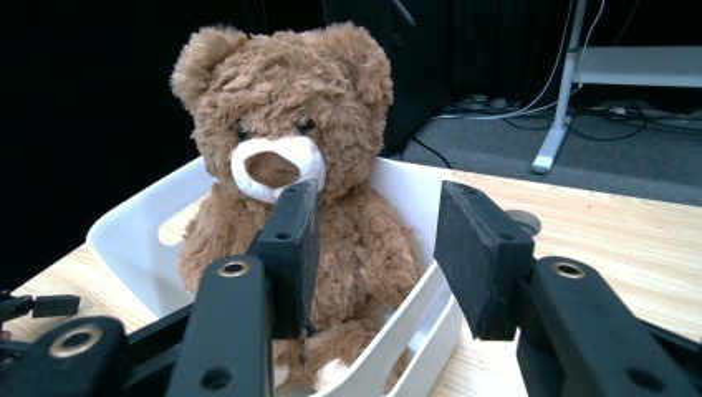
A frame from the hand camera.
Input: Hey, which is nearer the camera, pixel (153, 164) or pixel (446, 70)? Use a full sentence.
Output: From the camera's viewpoint, the closer of pixel (153, 164) and pixel (446, 70) is pixel (153, 164).
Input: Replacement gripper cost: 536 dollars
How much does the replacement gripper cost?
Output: The replacement gripper costs 536 dollars.
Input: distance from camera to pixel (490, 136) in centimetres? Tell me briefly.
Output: Pixel (490, 136) sits 179.0 centimetres from the camera.
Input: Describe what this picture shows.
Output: A brown teddy bear sits in a white plastic bin on a light wooden table, with the black fingers of a gripper in front of it.
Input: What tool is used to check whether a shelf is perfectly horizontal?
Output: a spirit level
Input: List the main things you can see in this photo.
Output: teddy bear, white bin, wooden table, black gripper, cables
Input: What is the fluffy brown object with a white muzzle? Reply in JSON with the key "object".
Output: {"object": "teddy bear"}
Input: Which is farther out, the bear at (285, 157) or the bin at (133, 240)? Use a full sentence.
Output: Given the bear at (285, 157) and the bin at (133, 240), the farther one from the lens is the bin.
